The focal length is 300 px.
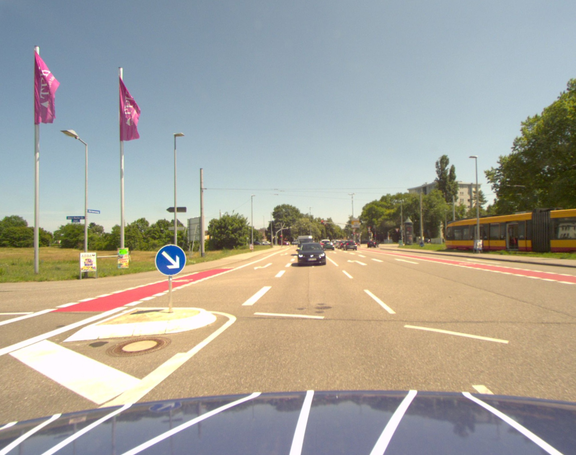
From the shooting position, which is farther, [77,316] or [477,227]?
[477,227]

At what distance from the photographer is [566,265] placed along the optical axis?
48.0 ft

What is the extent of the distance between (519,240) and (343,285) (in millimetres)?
20495

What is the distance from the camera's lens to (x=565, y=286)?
886cm

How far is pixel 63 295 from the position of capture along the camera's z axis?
11.1 meters

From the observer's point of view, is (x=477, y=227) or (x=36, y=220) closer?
(x=36, y=220)

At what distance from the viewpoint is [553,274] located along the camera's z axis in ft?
38.3

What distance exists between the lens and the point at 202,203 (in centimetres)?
3197

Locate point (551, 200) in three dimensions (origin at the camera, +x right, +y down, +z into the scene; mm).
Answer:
(30345, -3031, 32730)

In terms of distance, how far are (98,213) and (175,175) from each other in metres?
5.62

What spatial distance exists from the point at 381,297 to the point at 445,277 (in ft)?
15.7

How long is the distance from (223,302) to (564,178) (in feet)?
130

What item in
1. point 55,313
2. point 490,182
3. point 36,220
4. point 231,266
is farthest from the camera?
point 490,182

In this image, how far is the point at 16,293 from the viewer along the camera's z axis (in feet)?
39.4

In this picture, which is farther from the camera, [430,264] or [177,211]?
[177,211]

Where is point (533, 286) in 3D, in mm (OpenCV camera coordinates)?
(7953, 1902, 9134)

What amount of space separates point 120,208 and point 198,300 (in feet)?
42.0

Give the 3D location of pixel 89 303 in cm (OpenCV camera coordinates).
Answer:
(-560, 219, 903)

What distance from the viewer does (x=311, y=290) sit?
976cm

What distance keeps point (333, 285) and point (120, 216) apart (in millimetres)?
14483

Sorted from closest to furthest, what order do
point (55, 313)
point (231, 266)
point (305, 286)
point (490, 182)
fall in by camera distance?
point (55, 313) → point (305, 286) → point (231, 266) → point (490, 182)

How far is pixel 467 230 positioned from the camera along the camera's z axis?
3311 centimetres

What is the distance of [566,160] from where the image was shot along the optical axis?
3139cm
